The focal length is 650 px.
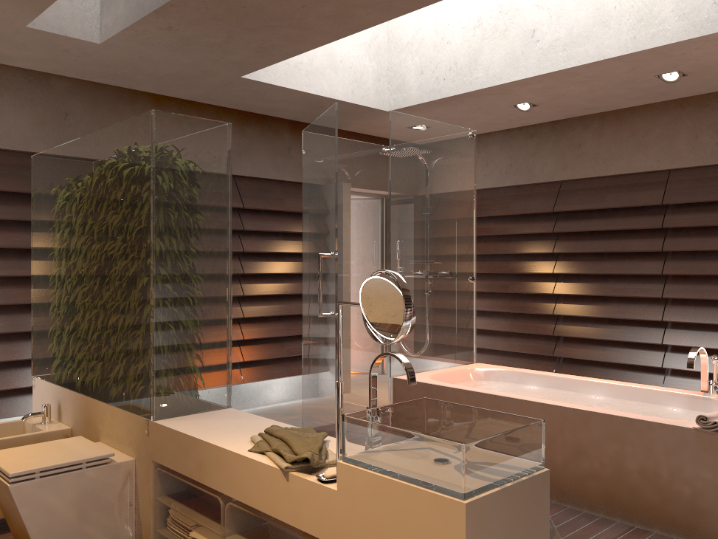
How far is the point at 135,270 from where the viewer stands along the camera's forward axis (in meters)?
2.63

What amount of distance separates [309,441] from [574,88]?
12.0 feet

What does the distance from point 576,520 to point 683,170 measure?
339 centimetres

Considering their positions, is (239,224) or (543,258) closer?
(239,224)

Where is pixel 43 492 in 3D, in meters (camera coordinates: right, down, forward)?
(-1.15, 0.82, 2.40)

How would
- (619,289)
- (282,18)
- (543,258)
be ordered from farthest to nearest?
(543,258), (619,289), (282,18)

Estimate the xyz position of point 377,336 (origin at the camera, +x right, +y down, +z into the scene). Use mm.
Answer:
(46, 168, 1644)

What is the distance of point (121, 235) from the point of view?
8.95 feet

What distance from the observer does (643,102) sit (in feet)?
16.9

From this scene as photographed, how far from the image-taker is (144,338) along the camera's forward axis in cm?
258

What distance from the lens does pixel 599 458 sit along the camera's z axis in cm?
316

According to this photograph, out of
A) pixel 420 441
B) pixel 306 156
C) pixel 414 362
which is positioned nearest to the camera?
pixel 420 441

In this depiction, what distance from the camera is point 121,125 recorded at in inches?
107

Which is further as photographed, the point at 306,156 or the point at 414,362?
the point at 306,156

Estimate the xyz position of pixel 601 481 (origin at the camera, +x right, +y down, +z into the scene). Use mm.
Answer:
(1170, 1022, 3152)

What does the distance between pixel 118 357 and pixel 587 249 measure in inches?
169

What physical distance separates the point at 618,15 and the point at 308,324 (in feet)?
9.31

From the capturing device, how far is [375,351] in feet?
17.5

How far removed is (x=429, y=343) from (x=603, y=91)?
2.30 metres

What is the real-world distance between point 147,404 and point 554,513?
200 cm

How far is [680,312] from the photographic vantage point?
17.1ft

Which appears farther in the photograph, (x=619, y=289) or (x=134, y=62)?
(x=619, y=289)

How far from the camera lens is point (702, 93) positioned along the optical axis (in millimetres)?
4879
